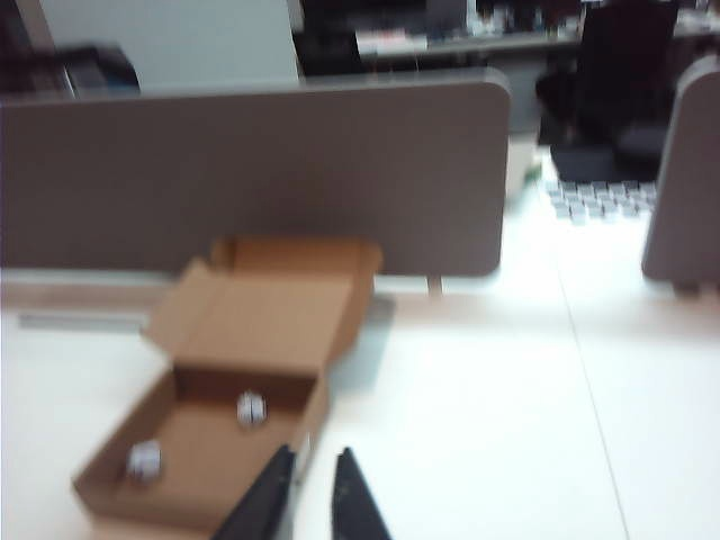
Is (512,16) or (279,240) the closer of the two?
(279,240)

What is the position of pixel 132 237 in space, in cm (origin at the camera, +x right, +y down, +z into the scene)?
(-40.4, -5.3, 88.6)

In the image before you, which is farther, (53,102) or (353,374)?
(53,102)

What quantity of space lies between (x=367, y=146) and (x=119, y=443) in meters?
0.472

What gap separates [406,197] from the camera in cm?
74.2

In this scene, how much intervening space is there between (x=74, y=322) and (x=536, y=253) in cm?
79.8

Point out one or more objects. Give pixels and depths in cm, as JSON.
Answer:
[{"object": "box", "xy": [270, 315], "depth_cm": 69.3}]

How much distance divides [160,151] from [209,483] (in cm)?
48.5

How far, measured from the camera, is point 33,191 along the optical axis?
86.8cm

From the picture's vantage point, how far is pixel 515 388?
636 mm

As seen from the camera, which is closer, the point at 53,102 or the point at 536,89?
the point at 53,102

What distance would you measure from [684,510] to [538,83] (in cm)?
326.5

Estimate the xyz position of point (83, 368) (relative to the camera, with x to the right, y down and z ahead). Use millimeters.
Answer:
(-408, 144, 743)

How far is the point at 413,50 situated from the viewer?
10.864 feet

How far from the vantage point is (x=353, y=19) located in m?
3.624

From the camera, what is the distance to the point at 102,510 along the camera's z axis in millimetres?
495

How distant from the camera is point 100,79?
1253 mm

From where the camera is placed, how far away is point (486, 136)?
0.670m
